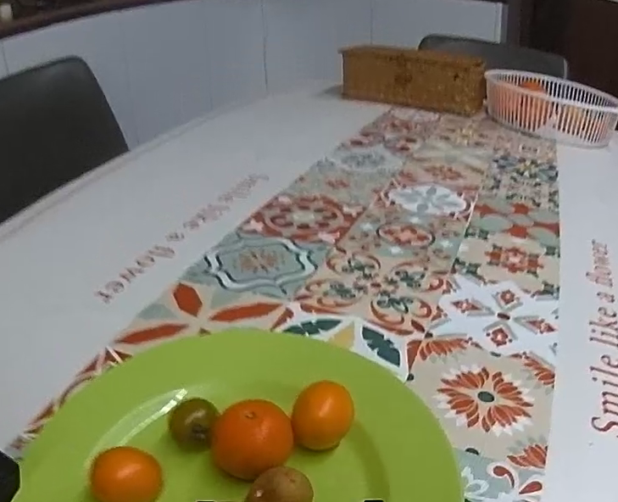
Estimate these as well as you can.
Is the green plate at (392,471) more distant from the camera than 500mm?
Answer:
no
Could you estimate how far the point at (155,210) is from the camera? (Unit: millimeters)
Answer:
539mm or so.
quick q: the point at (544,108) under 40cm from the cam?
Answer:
no
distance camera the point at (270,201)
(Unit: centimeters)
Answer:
It's 54.4cm away.
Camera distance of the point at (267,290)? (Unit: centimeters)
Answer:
I'd say 39.3cm.
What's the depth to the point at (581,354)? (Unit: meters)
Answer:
Somewhere near 0.323m.
